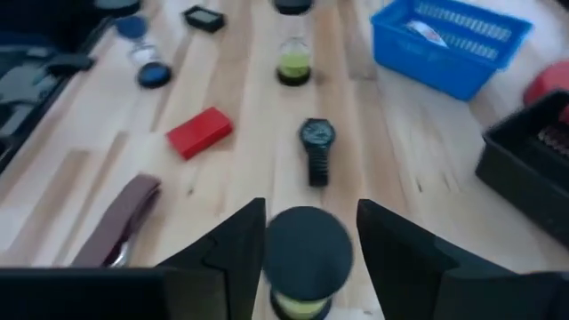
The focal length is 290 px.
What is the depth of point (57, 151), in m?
0.30
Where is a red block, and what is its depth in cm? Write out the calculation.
Location: (199, 132)
Edges: (173, 148), (227, 116)
Apparent size = sqrt((227 - 173)**2 + (148 - 116)**2) = 63 px
Actual size ~ 6.4 cm
Depth = focal length * actual size / apparent size = 290 * 6.4 / 63 = 29.5 cm
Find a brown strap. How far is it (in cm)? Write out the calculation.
Location: (116, 221)
Edges: (103, 215), (131, 234)
Apparent size = sqrt((131 - 103)**2 + (234 - 215)**2) = 34 px
Actual size ~ 2.7 cm
Depth = focal length * actual size / apparent size = 290 * 2.7 / 34 = 23.0 cm
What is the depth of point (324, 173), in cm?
26.2
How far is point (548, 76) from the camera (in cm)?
32.0
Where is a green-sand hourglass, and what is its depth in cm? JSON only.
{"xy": [295, 65], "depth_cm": 34.5}
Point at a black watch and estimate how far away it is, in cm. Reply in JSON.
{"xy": [316, 146], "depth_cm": 27.8}
